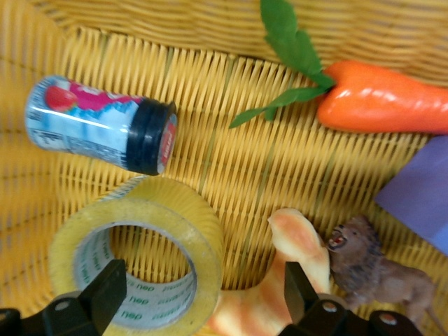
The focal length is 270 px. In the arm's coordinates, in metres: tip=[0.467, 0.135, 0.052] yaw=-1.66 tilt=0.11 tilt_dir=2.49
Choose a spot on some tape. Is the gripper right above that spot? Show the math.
Tape: at (140, 262)
Going straight down, the gripper lands at: (208, 265)
Gap right in the image ≈ -0.064 m
Gap up in the image ≈ -0.032 m
Image right, in the arm's axes = (cos(yaw), sin(yaw)) = (cos(-1.66), sin(-1.66)) = (-0.089, -0.996)
Image up, in the arm's axes = (-sin(yaw), cos(yaw)) = (0.996, -0.089)
Move = gap right × image right + gap up × image up = -0.064 × (-0.089, -0.996) + (-0.032) × (0.996, -0.089) = (-0.026, 0.067) m
New position = tip + move = (0.467, 0.135) + (-0.026, 0.067) = (0.441, 0.202) m
Length of the move = √((-0.026)² + 0.067²) = 0.072 m
Lined up (within 0.02 m)? 0.072 ≥ 0.02, so no
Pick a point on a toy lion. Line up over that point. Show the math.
Toy lion: at (374, 269)
Going straight down, the gripper lands at: (208, 265)
Gap right in the image ≈ 0.112 m
Gap up in the image ≈ -0.014 m
Image right, in the arm's axes = (cos(yaw), sin(yaw)) = (cos(-1.66), sin(-1.66)) = (-0.089, -0.996)
Image up, in the arm's axes = (-sin(yaw), cos(yaw)) = (0.996, -0.089)
Move = gap right × image right + gap up × image up = 0.112 × (-0.089, -0.996) + (-0.014) × (0.996, -0.089) = (-0.024, -0.110) m
New position = tip + move = (0.467, 0.135) + (-0.024, -0.110) = (0.443, 0.025) m
Length of the move = √((-0.024)² + (-0.110)²) = 0.113 m
Lined up before moving (within 0.02 m)? 0.113 ≥ 0.02, so no
